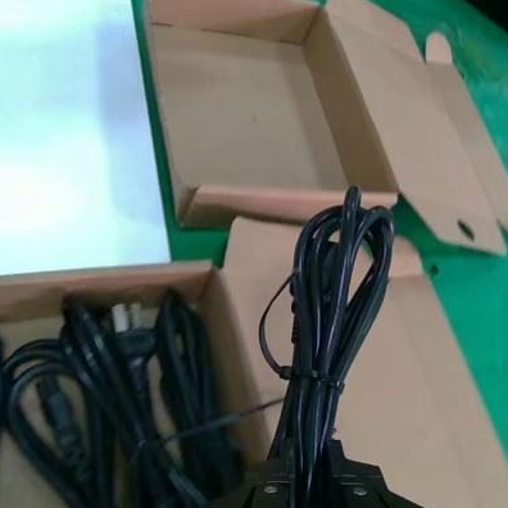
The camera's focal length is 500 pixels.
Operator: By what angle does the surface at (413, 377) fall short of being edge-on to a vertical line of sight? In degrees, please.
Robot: 77 degrees
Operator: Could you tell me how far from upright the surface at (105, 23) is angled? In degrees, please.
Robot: 90 degrees
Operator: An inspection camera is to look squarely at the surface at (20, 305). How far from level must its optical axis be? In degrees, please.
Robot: 4 degrees
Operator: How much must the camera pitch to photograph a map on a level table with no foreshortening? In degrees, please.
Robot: 34 degrees
